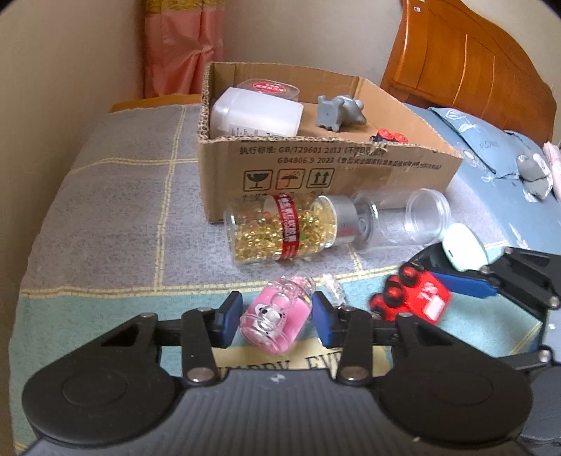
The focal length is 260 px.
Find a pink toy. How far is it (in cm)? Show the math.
Position in the image: (275, 317)
Endpoints: (257, 296), (304, 323)
Size in pixels = sqrt((304 - 257)^2 + (323 - 296)^2) = 54 px
Real size ≈ 3.0 cm
Distance from the camera = focal length * real size / size in pixels = 260 * 3.0 / 54 = 14.4 cm
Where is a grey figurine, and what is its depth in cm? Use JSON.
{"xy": [336, 113], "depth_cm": 28.7}
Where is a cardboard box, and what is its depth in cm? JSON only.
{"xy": [320, 160], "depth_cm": 17.7}
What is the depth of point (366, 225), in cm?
18.4
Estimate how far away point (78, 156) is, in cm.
23.5
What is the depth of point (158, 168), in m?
0.238
